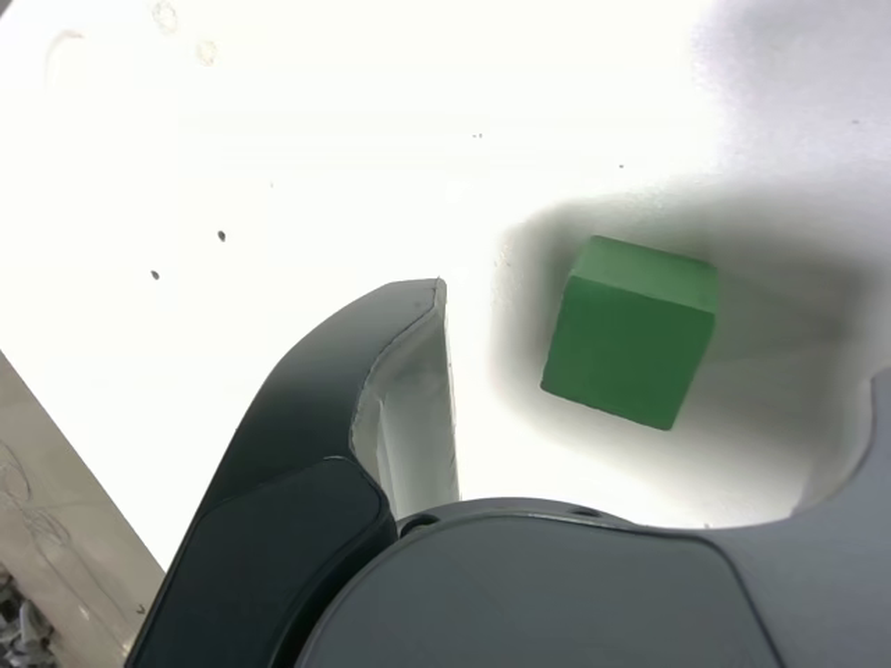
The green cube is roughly 39 millimeters across.
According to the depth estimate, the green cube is 148 millimeters from the camera.
